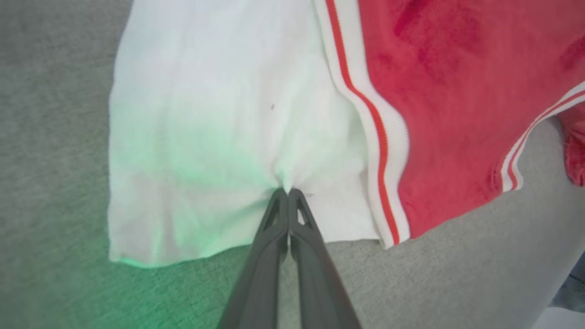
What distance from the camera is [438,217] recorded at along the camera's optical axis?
13.2 centimetres

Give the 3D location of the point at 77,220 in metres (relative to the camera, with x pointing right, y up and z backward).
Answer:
(-0.082, -0.025, -0.083)

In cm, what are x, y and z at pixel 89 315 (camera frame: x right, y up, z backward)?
(-7.7, -6.0, -8.0)

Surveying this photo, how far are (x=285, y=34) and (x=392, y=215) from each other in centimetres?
10.9

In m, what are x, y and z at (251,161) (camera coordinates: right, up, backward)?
(-0.018, -0.002, -0.100)

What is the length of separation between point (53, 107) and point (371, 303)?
172 millimetres

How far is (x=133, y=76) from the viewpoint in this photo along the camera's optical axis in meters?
0.092

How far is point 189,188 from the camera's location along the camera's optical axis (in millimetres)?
94

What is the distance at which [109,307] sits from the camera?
0.269 ft

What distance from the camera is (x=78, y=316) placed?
0.079 metres

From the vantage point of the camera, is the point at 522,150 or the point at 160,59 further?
the point at 522,150

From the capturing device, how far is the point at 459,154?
138 millimetres

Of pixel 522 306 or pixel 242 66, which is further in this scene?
pixel 522 306

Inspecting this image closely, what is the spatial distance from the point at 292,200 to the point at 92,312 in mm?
88

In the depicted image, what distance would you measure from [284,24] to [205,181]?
8.6 centimetres

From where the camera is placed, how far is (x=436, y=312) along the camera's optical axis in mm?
132

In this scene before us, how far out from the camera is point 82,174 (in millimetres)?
85

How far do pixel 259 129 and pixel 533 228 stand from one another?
0.238 metres

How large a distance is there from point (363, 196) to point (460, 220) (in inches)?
3.13

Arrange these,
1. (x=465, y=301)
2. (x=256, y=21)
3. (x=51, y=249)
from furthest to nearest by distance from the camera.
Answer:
(x=465, y=301) > (x=256, y=21) > (x=51, y=249)

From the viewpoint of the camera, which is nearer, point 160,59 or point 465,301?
point 160,59

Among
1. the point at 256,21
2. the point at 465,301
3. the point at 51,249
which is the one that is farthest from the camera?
the point at 465,301

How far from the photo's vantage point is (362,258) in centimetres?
11.7
